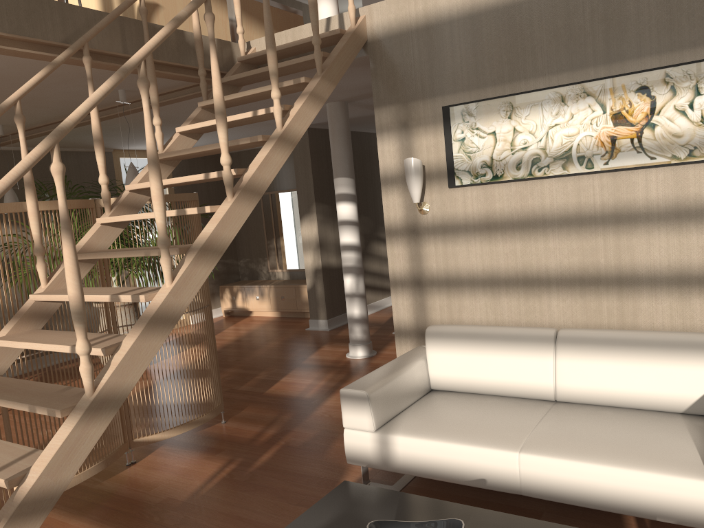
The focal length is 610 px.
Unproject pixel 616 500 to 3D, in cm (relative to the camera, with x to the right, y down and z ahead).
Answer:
(102, 91, 234)

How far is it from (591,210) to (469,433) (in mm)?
1416

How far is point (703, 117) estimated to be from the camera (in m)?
2.95

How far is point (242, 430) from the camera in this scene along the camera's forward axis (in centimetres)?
419

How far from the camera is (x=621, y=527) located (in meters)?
2.59

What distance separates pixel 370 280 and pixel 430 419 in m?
5.12

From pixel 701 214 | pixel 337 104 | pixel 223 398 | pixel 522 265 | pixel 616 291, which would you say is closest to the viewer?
pixel 701 214

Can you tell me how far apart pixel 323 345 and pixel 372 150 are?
3.00 meters

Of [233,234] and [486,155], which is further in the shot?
[486,155]

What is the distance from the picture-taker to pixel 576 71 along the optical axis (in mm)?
3248

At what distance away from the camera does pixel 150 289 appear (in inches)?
106

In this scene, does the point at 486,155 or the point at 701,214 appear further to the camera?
the point at 486,155

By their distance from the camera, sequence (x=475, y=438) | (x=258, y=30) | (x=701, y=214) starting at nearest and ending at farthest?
(x=475, y=438), (x=701, y=214), (x=258, y=30)

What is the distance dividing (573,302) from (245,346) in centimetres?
418

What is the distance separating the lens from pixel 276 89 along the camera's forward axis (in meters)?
3.15

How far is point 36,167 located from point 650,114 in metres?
6.18

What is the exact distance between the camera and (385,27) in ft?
12.5

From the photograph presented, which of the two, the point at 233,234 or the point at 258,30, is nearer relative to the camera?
the point at 233,234

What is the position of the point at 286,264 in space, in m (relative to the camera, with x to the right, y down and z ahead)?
(-0.95, 0.00, 8.80)

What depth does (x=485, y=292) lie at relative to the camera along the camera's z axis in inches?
146

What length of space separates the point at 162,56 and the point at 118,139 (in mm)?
3172

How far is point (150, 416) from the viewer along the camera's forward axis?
4673 millimetres

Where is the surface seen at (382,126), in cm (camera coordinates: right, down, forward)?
(20, -88, 392)
